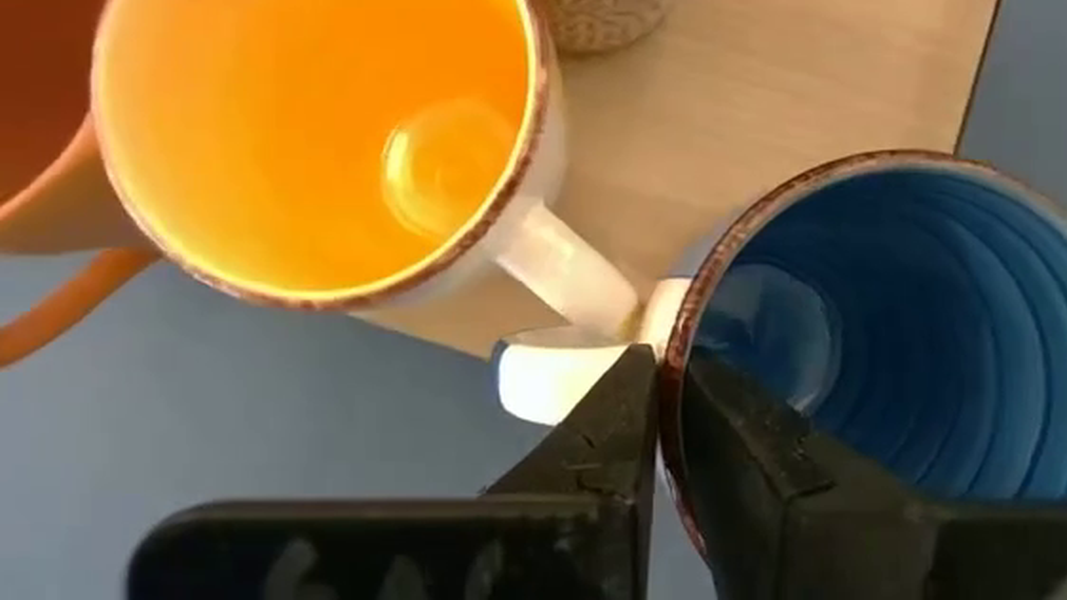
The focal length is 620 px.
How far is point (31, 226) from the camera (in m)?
0.130
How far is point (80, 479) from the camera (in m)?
0.253
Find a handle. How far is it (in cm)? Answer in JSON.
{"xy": [551, 259], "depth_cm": 12.7}
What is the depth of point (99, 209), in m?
0.138
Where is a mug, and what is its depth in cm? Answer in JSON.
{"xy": [900, 289], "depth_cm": 13.6}
